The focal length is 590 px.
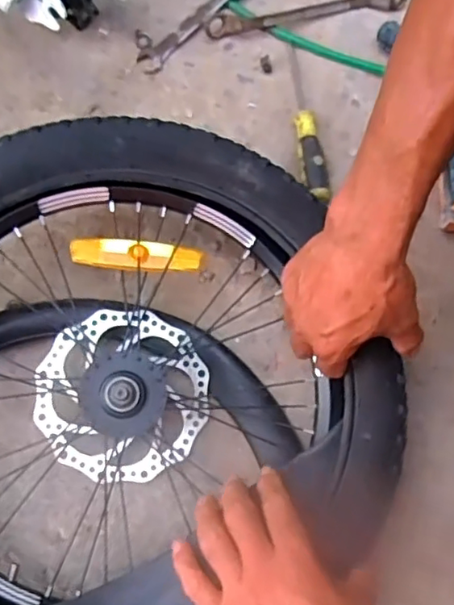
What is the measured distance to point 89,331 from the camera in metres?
0.533

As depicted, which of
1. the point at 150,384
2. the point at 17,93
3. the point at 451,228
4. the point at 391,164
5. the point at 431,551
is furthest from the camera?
the point at 17,93

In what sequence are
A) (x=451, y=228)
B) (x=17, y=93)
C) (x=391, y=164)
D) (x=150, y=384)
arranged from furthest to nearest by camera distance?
(x=17, y=93) > (x=451, y=228) > (x=150, y=384) > (x=391, y=164)

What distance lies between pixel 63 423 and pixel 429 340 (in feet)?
1.146

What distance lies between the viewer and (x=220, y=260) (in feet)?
1.911

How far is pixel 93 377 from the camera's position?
461 millimetres

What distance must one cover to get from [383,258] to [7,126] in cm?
45.2

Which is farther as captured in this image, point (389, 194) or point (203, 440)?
point (203, 440)

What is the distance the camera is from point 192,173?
0.482 meters

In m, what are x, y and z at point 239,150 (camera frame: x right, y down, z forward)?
(0.011, -0.125, 0.489)

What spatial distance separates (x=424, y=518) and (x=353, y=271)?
10.40 inches

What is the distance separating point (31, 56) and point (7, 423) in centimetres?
41.7

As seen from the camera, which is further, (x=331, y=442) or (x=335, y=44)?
(x=335, y=44)

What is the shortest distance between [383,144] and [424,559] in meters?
0.364

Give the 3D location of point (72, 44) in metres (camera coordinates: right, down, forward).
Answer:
(-0.174, -0.292, 0.678)

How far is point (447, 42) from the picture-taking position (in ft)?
1.009

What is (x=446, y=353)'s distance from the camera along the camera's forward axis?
56.1 cm

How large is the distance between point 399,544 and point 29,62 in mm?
633

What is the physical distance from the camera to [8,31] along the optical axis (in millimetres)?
695

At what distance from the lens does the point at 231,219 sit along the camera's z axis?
1.669 feet

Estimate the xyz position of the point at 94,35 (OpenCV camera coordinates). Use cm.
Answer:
(-14.9, -30.0, 67.5)

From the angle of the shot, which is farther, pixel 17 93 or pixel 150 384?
pixel 17 93

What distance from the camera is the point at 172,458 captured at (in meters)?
0.522
